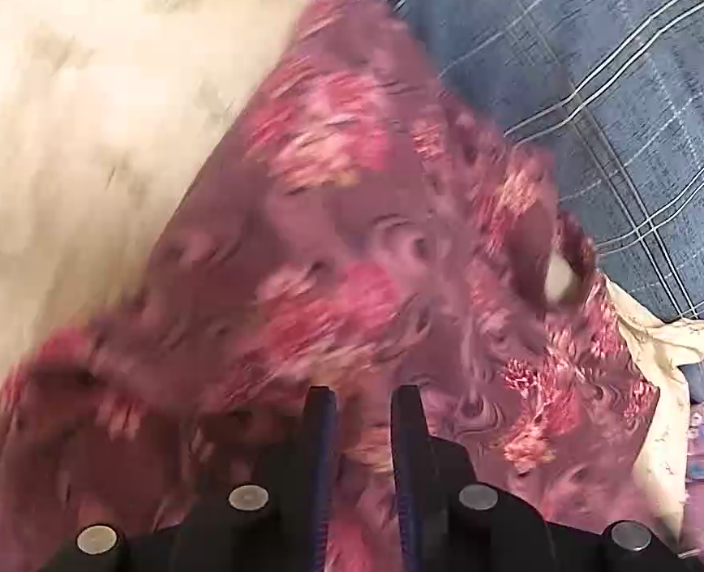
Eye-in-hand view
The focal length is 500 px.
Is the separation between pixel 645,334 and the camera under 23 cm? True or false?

false

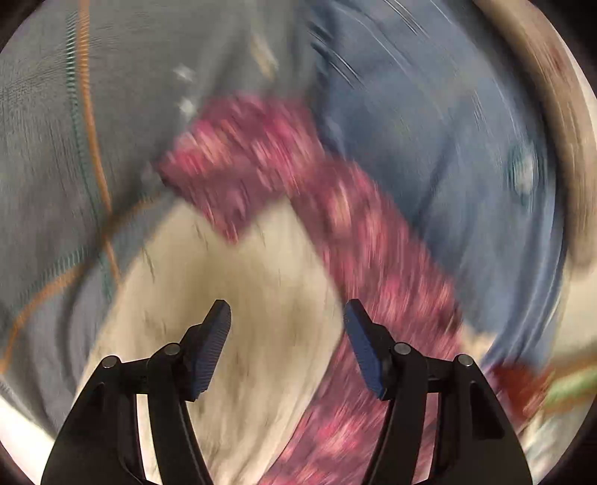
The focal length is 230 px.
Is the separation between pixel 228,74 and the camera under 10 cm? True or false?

false

